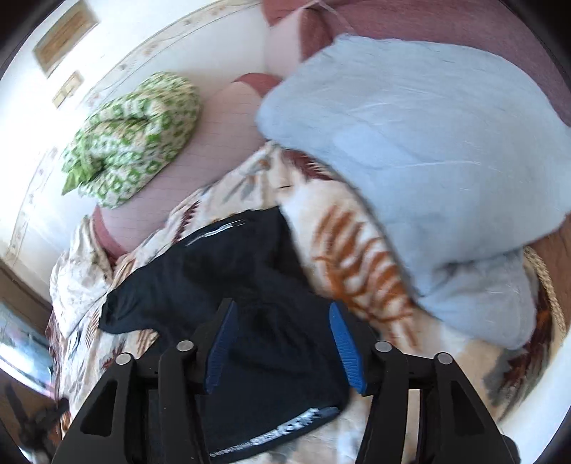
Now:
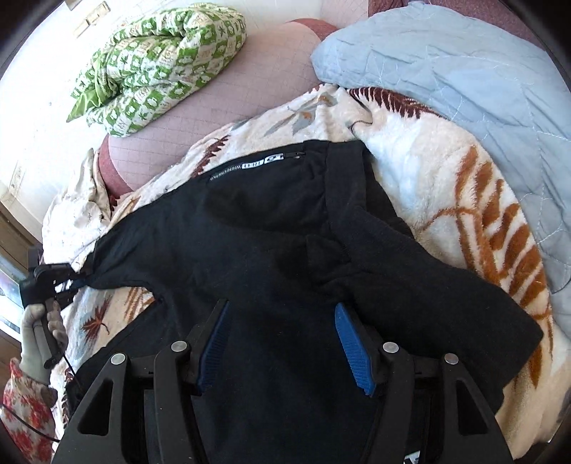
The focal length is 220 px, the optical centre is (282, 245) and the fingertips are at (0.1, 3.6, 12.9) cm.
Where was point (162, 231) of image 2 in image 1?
[158, 286]
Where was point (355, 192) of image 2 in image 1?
[270, 249]
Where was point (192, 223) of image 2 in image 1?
[177, 280]
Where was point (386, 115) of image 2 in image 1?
[299, 178]
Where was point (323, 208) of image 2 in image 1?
[252, 263]
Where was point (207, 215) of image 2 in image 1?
[185, 273]
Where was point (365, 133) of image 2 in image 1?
[284, 197]
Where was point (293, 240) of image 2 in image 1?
[234, 289]
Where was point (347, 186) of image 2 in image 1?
[267, 245]
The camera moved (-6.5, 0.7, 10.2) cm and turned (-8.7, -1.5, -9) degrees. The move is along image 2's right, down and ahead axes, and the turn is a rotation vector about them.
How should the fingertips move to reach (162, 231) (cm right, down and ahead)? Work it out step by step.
Same point in image 1: (158, 286)
Lens distortion: too large to triangulate
Depth ≈ 26.3 cm
Right of the camera ≈ -16.0 cm
Down from the camera ≈ -1.9 cm
From the fingertips = (right, down, depth) - fingertips = (-16.0, -1.9, 26.3) - (0.1, 3.6, 12.9) = (-16.1, -5.5, 13.4) cm
Between the fingers? no
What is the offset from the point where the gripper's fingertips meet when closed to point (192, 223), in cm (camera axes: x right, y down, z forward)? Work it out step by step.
Same point in image 1: (177, 280)
Lens distortion: too large to triangulate
Depth ≈ 23.4 cm
Right of the camera ≈ -10.2 cm
Down from the camera ≈ -2.5 cm
From the fingertips = (right, down, depth) - fingertips = (-10.2, -2.5, 23.4) - (0.1, 3.6, 12.9) = (-10.3, -6.1, 10.5) cm
Between the fingers? no
